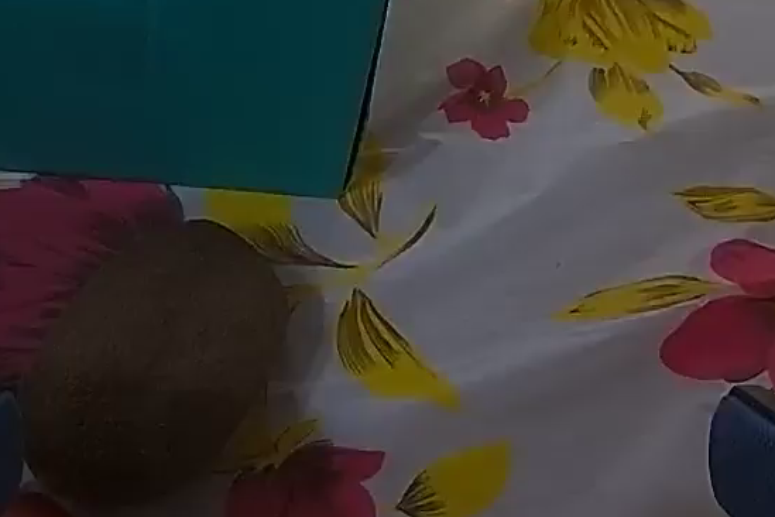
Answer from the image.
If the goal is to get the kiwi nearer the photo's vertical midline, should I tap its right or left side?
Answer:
Left.
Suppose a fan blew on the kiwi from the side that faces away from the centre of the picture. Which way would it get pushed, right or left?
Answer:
Right.
